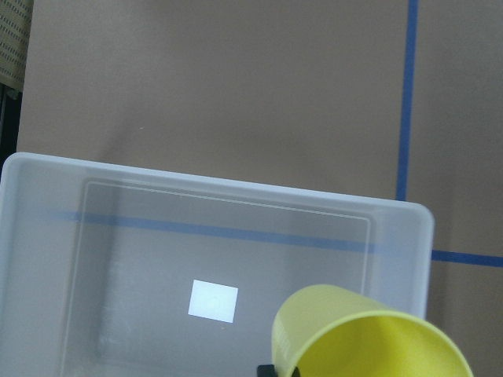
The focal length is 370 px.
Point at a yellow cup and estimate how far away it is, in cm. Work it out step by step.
Position in the image: (405, 342)
Edge pixels: (273, 331), (440, 331)
Size in pixels = 440 - 273 = 167 px
Physical size ≈ 9.5 cm
Distance = focal length * physical size / size in pixels = 370 * 9.5 / 167 = 21.0 cm
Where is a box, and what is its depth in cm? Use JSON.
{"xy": [145, 272], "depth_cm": 37.0}
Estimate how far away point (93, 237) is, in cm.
37.4
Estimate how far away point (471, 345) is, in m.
0.355
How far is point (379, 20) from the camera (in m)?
0.374
